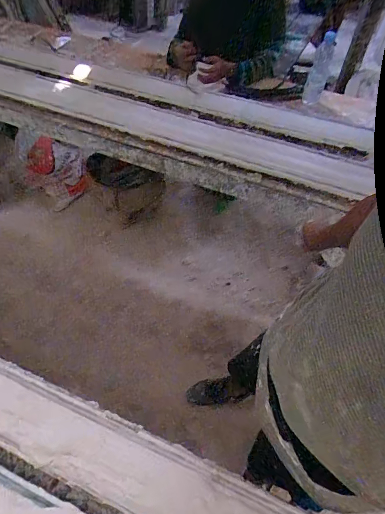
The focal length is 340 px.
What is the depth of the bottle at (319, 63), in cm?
117.6
